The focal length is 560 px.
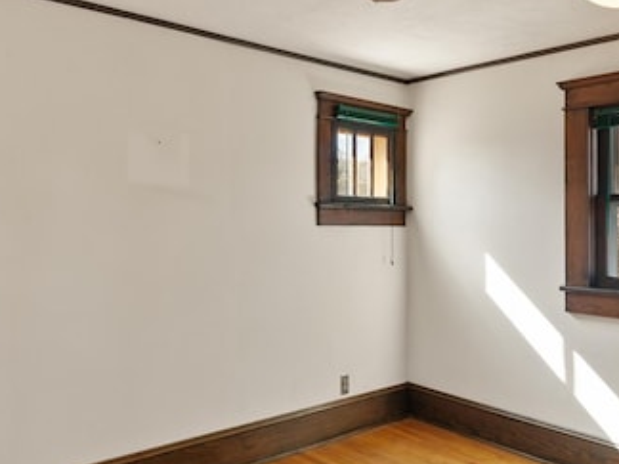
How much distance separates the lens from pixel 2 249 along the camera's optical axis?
2336mm

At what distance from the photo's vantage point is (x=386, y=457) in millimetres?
3709

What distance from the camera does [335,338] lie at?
398cm

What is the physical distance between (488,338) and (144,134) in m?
2.67

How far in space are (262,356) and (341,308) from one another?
76 centimetres

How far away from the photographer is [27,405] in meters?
2.45

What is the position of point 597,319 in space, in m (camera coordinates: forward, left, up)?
(3.66, -1.61, -0.49)

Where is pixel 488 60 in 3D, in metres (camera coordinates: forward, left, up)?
(3.98, -1.15, 1.15)

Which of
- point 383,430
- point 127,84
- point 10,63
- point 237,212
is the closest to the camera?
point 10,63

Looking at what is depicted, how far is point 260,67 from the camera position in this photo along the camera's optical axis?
11.3ft

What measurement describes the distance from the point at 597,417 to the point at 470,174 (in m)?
1.63

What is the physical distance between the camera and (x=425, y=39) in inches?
135

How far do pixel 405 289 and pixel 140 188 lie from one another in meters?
2.41

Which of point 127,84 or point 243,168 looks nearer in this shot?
point 127,84

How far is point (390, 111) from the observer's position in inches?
170

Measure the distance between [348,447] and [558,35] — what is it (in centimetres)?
279

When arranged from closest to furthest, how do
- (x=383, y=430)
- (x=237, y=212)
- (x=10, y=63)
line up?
(x=10, y=63) → (x=237, y=212) → (x=383, y=430)

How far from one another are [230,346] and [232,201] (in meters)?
0.85

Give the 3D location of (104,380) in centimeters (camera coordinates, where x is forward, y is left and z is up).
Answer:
(273, 104, -75)

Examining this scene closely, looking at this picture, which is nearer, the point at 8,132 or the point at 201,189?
the point at 8,132

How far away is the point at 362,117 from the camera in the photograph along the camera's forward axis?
4089mm

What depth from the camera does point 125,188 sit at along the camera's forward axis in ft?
9.12

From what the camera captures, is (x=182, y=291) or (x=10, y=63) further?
(x=182, y=291)
